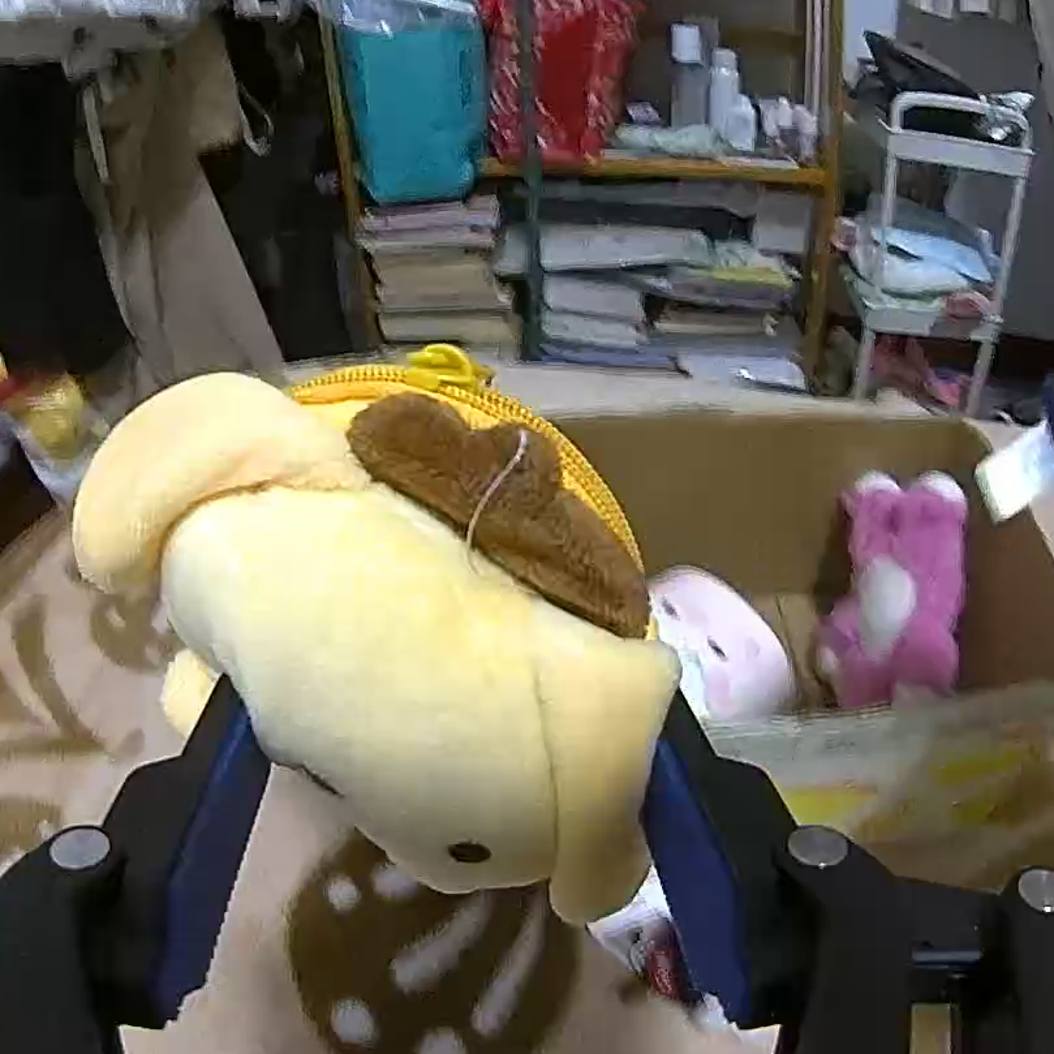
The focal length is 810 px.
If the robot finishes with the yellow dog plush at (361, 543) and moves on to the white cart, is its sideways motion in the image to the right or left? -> right
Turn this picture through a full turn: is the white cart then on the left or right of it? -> right
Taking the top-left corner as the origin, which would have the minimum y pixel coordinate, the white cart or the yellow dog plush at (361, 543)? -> the white cart
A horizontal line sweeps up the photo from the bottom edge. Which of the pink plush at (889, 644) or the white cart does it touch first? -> the pink plush
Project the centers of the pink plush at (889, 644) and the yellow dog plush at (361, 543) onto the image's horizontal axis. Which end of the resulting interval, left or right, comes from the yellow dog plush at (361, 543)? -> left
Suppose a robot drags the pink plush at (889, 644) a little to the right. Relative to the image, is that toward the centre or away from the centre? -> away from the centre
